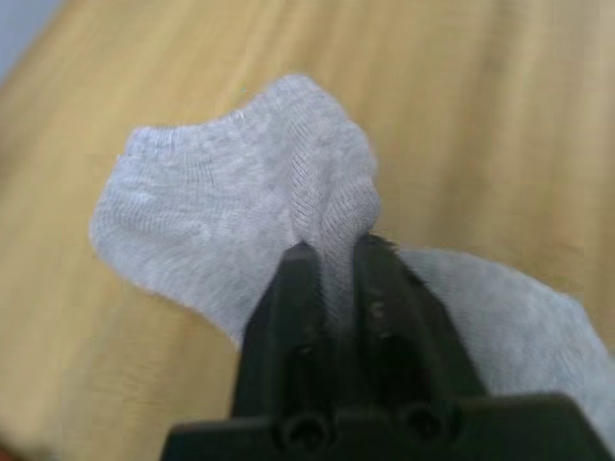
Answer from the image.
estimated depth of the spot at pixel (214, 224): 118 mm.
farther of the spot at pixel (410, 301) and the spot at pixel (56, 340): The spot at pixel (56, 340).
the spot at pixel (214, 224) distance from the spot at pixel (258, 223): 14 mm.
distance from camera to the spot at pixel (258, 223): 114 mm.
farther from camera (the spot at pixel (386, 245) vs the spot at pixel (103, 254)): The spot at pixel (103, 254).
the spot at pixel (263, 229)–the spot at pixel (410, 301) distance: 54 mm.
